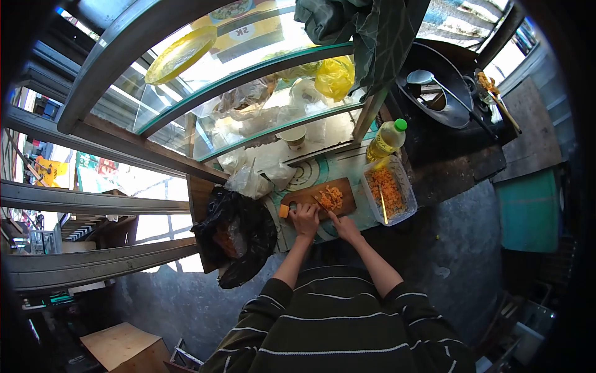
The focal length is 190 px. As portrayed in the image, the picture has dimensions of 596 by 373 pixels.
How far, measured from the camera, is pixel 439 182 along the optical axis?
54.7cm

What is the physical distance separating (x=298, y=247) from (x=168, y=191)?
162.7 centimetres

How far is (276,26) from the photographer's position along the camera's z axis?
1.175ft

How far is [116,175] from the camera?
4.773 ft

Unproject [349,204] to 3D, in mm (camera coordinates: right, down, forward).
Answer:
(188, 39, 590)

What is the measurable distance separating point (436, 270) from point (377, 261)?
1.38 metres

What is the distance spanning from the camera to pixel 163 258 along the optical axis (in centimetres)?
36.1

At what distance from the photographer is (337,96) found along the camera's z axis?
1.309 ft

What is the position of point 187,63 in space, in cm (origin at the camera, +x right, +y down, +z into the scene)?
(-18.0, -22.6, 24.2)

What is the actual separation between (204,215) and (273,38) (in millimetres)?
544

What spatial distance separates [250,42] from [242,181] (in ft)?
1.22

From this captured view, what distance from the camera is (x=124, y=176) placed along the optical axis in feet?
5.19

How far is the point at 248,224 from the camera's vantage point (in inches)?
20.43

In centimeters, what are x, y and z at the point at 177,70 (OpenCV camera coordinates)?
(-19.7, -21.2, 24.0)

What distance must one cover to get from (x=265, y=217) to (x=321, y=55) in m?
0.50

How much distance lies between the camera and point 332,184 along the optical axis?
60.1cm

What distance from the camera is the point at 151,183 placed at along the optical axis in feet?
5.57

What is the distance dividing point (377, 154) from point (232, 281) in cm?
56.4
